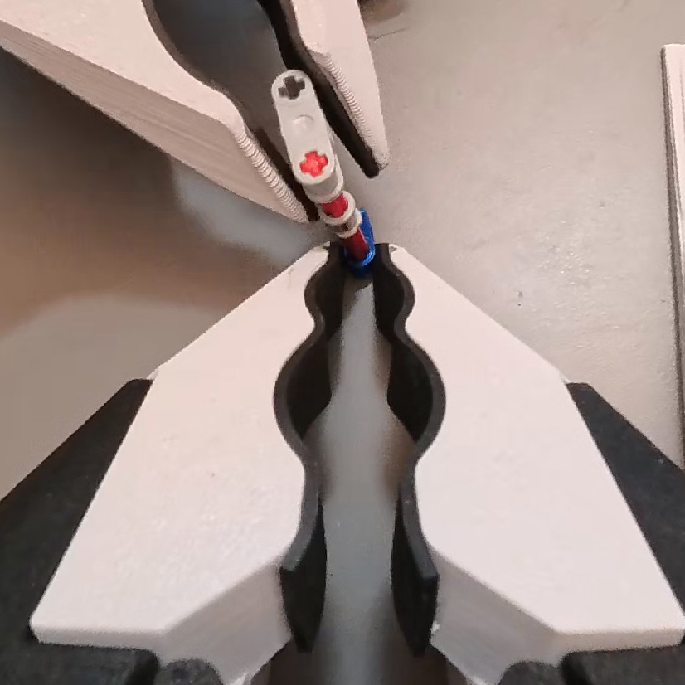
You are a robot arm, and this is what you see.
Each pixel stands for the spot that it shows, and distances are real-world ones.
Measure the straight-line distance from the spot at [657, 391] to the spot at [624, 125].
Roughly 63 millimetres.
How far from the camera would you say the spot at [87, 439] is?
Roughly 87 millimetres.
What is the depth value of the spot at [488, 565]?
Roughly 70 millimetres.
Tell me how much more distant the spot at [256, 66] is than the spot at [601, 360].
Roughly 35 millimetres.
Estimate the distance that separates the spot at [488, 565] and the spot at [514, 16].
Roughly 145 millimetres.
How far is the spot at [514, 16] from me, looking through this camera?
Roughly 165 millimetres.
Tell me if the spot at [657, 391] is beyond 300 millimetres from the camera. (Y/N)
N.
